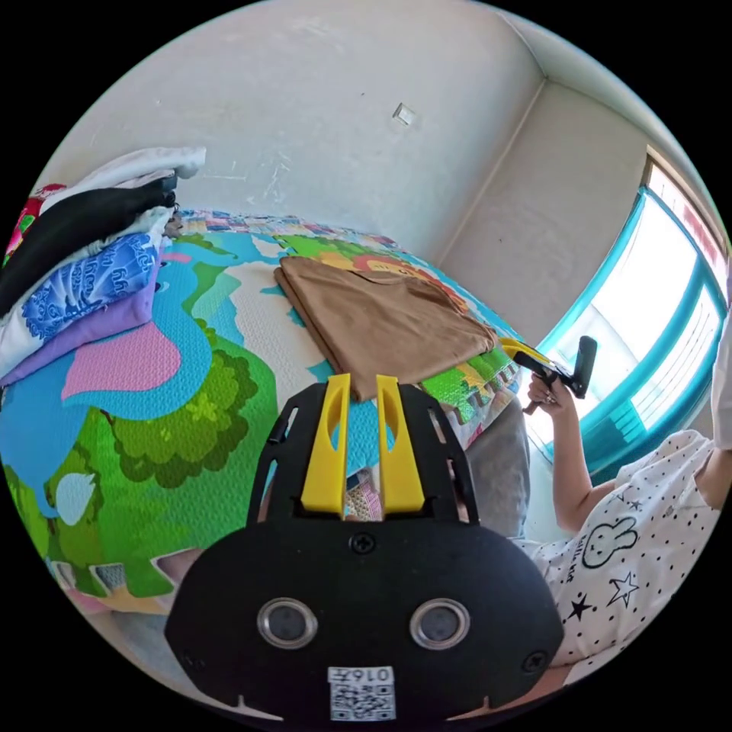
For the spot at pixel (x=503, y=237) versus the spot at pixel (x=443, y=383), the deeper object is the spot at pixel (x=503, y=237).
The spot at pixel (x=296, y=198) sits 33 inches from the camera.
Between the spot at pixel (x=194, y=240) and the spot at pixel (x=361, y=232), the more distant from the lens is the spot at pixel (x=361, y=232).
The image puts the spot at pixel (x=236, y=301) at a depth of 13 inches.
The camera is separated from the spot at pixel (x=486, y=276) by 68 inches.
The spot at pixel (x=361, y=232) lies at a distance from the spot at pixel (x=443, y=383) of about 48 inches.
